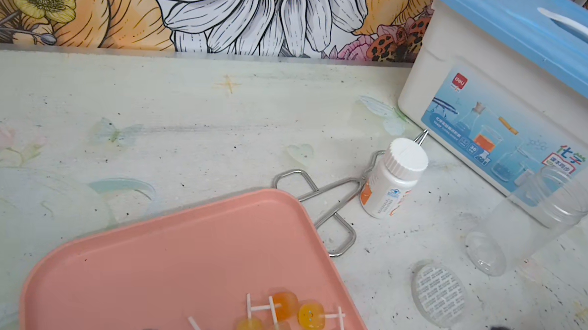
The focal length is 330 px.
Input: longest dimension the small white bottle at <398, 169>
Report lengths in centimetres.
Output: In real life, the small white bottle at <398, 169> is about 9.0 cm long.
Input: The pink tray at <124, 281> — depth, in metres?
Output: The pink tray at <124, 281> is at a depth of 0.265 m.
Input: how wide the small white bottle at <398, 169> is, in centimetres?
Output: For the small white bottle at <398, 169>, the width is 4.3 cm.
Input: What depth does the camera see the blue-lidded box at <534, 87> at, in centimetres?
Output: In camera coordinates, the blue-lidded box at <534, 87> has a depth of 37.4 cm.
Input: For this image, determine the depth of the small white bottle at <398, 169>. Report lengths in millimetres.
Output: Seen from the camera, the small white bottle at <398, 169> lies at a depth of 328 mm.
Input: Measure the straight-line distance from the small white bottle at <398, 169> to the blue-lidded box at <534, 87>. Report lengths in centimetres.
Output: Going straight from the small white bottle at <398, 169> to the blue-lidded box at <534, 87> covers 18.9 cm.
